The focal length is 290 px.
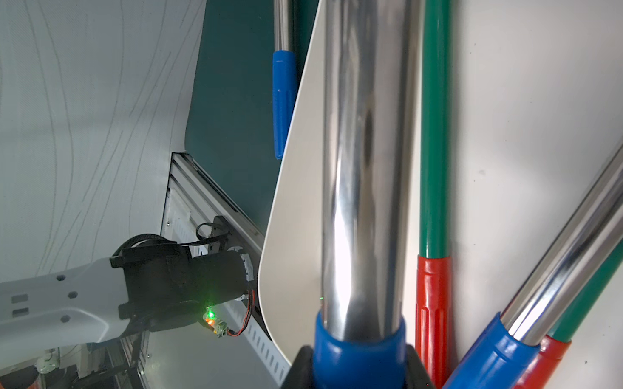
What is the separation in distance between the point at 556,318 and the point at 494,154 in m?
0.099

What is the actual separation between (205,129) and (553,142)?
18.54 inches

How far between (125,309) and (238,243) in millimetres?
148

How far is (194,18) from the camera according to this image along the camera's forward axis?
490mm

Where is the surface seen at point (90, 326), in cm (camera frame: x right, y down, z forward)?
(-18.6, 10.6, 26.7)

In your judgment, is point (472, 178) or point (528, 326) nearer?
point (528, 326)

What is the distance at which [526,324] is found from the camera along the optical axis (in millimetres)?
136

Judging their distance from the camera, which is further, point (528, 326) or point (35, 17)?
point (35, 17)

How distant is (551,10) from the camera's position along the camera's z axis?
0.160 metres

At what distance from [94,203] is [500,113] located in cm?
60.6

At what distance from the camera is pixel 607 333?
0.139m

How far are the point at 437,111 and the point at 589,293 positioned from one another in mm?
134

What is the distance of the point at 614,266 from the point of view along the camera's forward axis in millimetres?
124

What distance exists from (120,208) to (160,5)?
1.055ft

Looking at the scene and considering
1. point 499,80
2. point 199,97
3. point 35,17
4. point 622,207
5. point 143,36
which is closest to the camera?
point 622,207

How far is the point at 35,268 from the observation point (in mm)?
536

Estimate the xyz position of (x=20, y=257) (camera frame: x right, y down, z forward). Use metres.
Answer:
(-0.456, 0.095, 0.514)

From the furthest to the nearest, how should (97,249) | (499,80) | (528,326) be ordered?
(97,249), (499,80), (528,326)

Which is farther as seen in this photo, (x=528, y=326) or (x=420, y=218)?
(x=420, y=218)

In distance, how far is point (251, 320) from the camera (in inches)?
15.76

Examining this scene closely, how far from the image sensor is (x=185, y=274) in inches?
12.86

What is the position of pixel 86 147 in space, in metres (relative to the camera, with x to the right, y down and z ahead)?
(-0.340, -0.065, 0.487)

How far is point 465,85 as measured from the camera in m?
0.195
